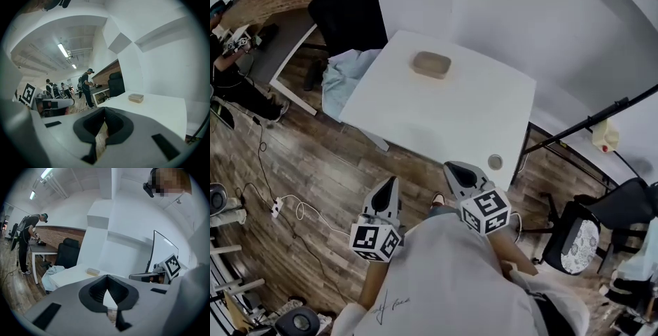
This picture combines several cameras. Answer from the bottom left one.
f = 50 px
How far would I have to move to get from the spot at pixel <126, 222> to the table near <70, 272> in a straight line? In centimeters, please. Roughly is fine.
120
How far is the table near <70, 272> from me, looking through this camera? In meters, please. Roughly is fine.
0.46
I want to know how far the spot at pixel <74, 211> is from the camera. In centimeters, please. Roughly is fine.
101
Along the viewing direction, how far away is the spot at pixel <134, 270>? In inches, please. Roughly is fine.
37
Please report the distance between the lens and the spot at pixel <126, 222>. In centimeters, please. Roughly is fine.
84
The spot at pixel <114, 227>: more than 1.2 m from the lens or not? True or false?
False.
